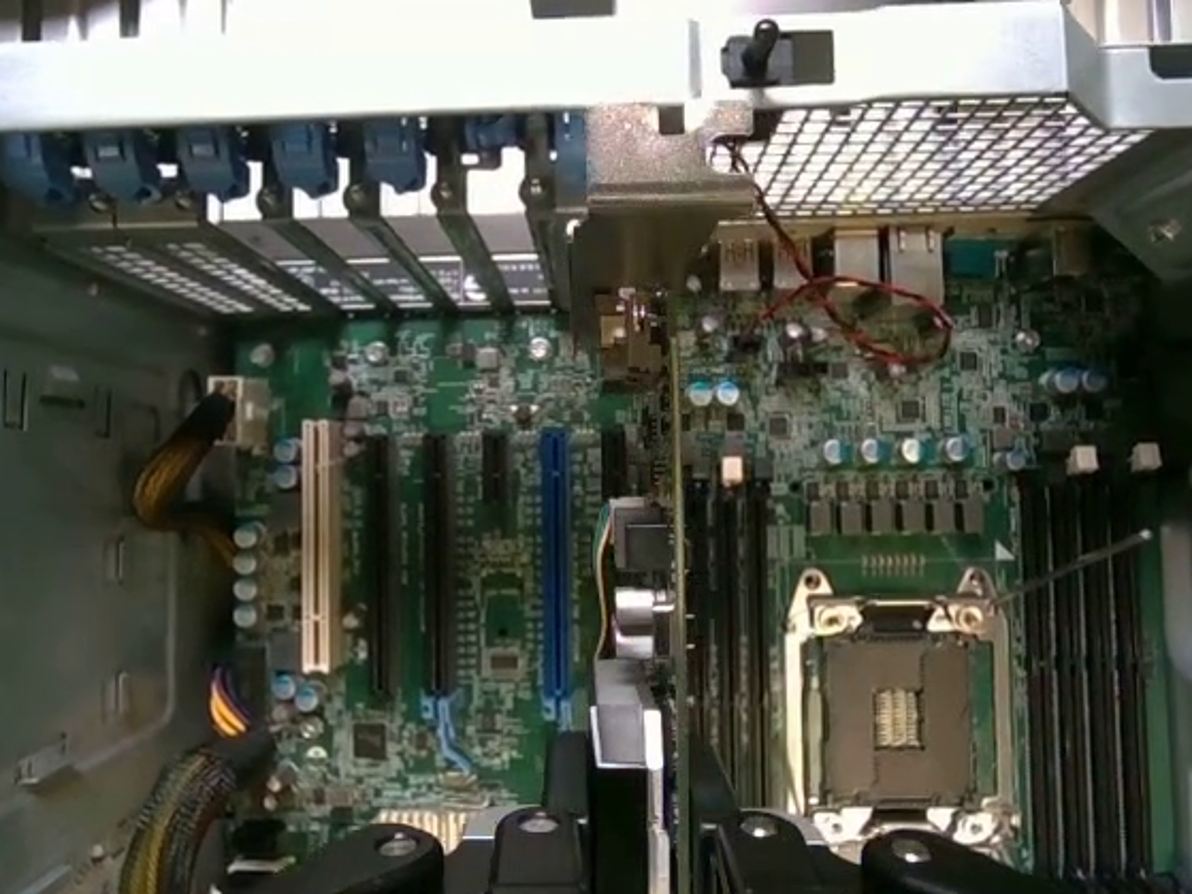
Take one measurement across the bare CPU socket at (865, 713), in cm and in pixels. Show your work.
Actual span ~ 7.3 cm
Edges: (787, 713), (1003, 713)
Apparent span = 1003 - 787 = 216 px
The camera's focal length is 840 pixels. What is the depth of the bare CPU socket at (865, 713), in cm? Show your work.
Depth = focal length * actual span / apparent span = 840 * 7.3 / 216 = 28.4 cm
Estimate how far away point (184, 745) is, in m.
0.277
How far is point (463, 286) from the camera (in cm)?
26.6
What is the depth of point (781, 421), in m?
0.294
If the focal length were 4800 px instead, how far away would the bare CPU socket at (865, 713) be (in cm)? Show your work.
Depth = focal length * actual span / apparent span = 4800 * 7.3 / 216 = 162.2 cm
